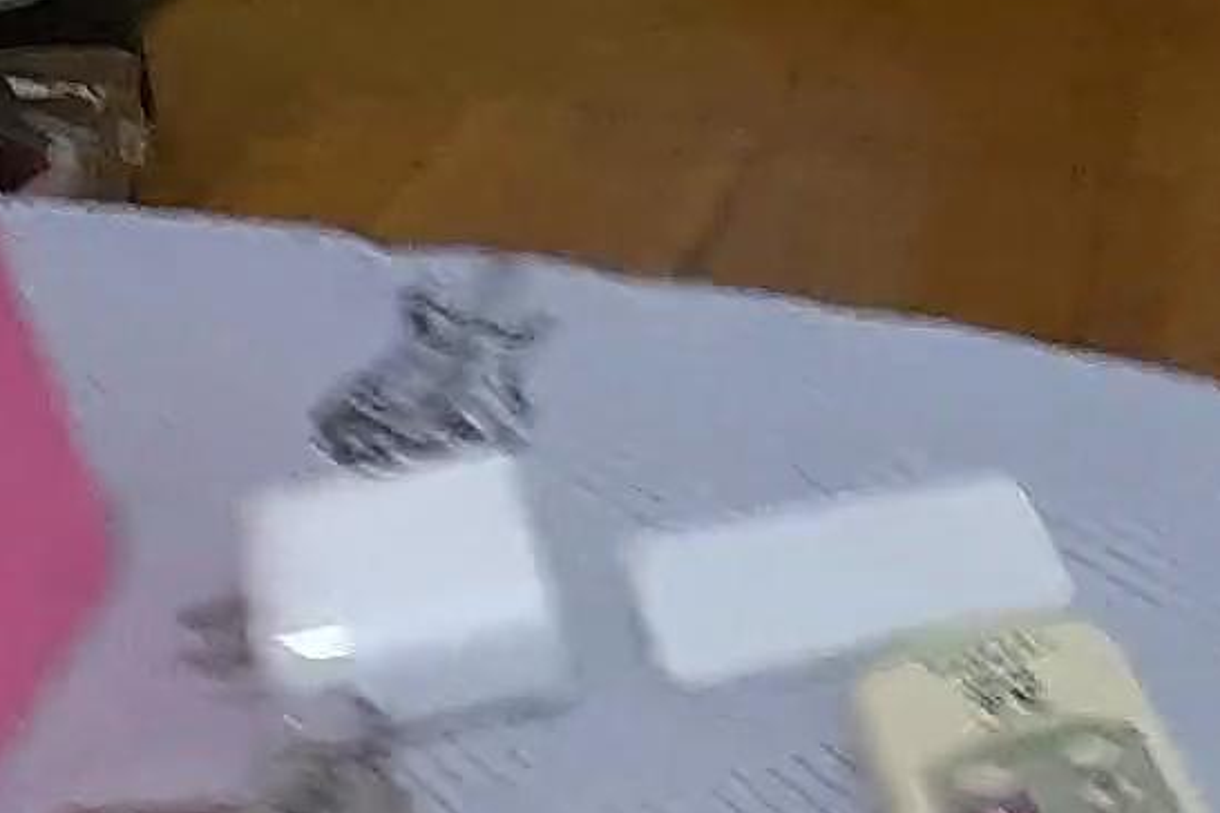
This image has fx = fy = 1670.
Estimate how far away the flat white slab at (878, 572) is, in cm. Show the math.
Physical size ≈ 8.6 cm
Endpoints: (635, 618), (1050, 541)
Size in pixels = √((1050 - 635)² + (618 - 541)²) = 422 px
Distance from the camera = focal length · physical size / size in pixels = 1670 · 8.6 / 422 = 34.0 cm
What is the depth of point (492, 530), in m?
0.32
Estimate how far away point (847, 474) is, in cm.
35.5
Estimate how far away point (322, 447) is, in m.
0.38
